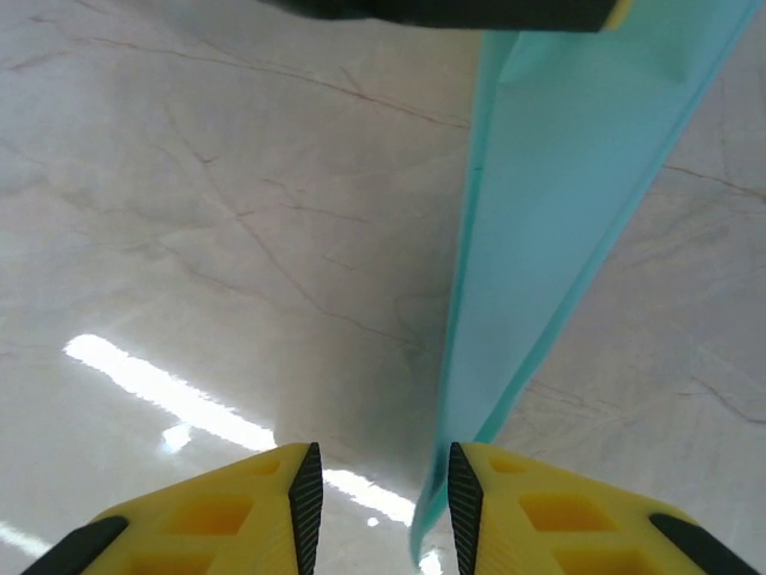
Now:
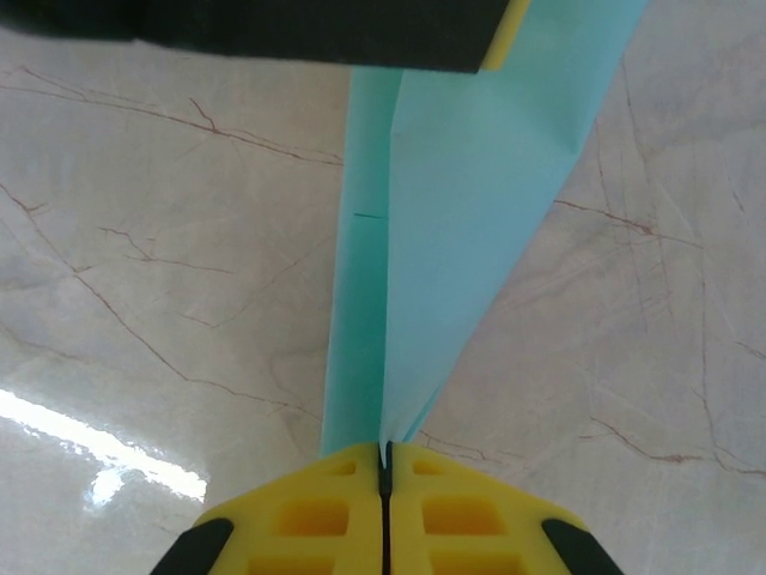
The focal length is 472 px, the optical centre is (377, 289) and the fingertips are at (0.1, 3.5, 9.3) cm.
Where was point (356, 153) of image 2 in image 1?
[479, 113]
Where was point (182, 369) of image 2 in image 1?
[322, 304]
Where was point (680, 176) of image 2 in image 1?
out of view
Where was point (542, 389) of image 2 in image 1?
[644, 346]
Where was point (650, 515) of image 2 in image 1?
[742, 475]
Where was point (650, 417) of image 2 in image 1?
[751, 381]
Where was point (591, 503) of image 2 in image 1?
[684, 457]
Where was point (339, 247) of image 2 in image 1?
[464, 205]
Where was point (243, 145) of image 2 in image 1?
[385, 109]
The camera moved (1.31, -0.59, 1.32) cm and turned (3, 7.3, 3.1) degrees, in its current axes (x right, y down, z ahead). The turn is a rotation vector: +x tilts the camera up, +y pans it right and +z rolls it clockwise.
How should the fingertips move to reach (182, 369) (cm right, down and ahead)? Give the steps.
In image 1: (322, 304)
Lens distortion: small
With the camera's turn undone = (322, 304) rotated by (-3, -7.3, -3.1) degrees = (261, 334)
Disparity in x = 261 - 182 = 79 px
Pixels from centre = 261 - 377 = -116 px
Depth = (focal length * move right - pixels from centre * move ahead) / disparity = (472 * 1.31 - (-116) * 1.32) / 79 = (618.32 - (-153.12)) / 79 = 771.44 / 79 = 9.8 cm
Right of the camera = (x - centre x) * depth / focal length = (182 - 377) * 9.8 / 472 = -4.0 cm
Down from the camera = (y - centre y) * depth / focal length = (369 - 289) * 9.8 / 472 = 1.7 cm
From the fingertips = (right, down, depth) - fingertips = (-4.0, 1.7, 9.8) - (0.1, 3.5, 9.3) = (-4.1, -1.8, 0.5) cm
Would closing now pinch that exact spot? maybe
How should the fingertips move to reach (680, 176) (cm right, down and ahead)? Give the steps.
In image 1: out of view, so can't triangulate
Depth by eye: about 10.5 cm
Right of the camera = (x - centre x) * depth / focal length = (680 - 377) * 10.5 / 472 = 6.7 cm
Down from the camera = (y - centre y) * depth / focal length = (176 - 289) * 10.5 / 472 = -2.5 cm
From the fingertips = (right, down, depth) - fingertips = (6.7, -2.5, 10.5) - (0.1, 3.5, 9.3) = (6.6, -6.0, 1.2) cm
Would closing now pinch that exact spot? no
